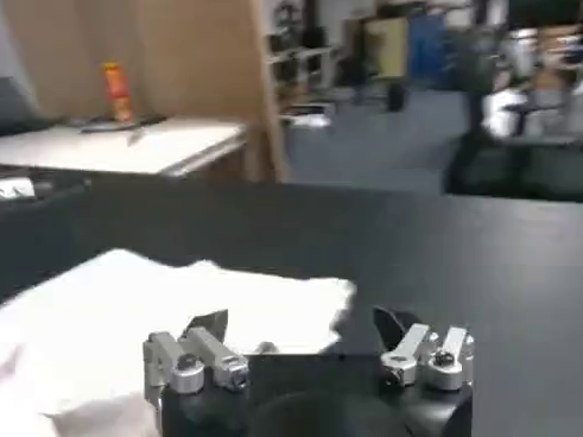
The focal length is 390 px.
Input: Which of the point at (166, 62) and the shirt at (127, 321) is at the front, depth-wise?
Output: The shirt at (127, 321)
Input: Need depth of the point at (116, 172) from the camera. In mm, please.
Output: 820mm
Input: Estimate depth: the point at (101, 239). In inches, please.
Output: 21in
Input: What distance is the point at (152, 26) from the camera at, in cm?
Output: 142cm
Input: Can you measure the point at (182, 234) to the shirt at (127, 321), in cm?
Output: 19cm
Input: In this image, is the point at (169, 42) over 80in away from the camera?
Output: Nope
